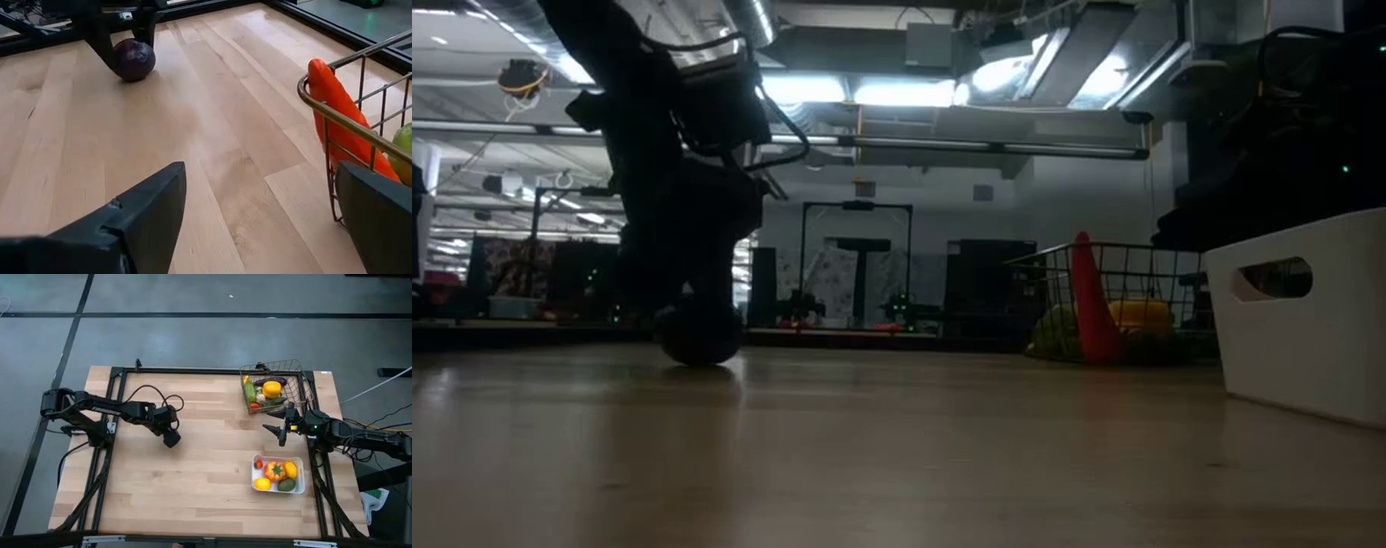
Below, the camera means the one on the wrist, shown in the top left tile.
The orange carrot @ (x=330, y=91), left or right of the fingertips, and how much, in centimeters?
right: 4.1 centimeters
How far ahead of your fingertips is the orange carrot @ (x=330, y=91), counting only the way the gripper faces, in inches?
around 2.1 inches
